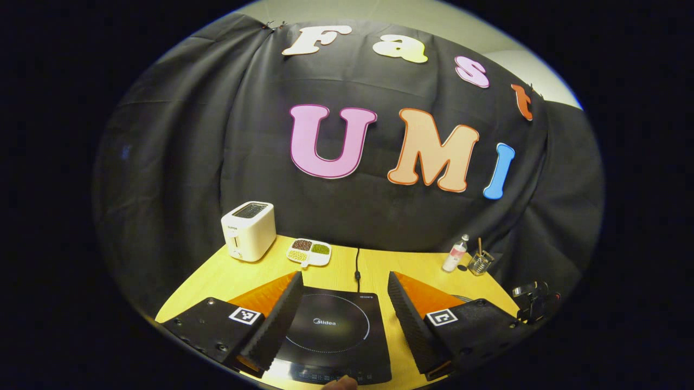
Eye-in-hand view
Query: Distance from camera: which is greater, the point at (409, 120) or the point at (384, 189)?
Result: the point at (384, 189)
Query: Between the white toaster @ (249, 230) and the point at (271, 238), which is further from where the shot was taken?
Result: the point at (271, 238)
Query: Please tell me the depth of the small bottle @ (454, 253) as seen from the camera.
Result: 0.540m
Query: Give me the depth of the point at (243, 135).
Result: 0.562m
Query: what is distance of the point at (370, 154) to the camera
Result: 0.570m
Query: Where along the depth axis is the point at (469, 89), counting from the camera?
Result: 0.446m
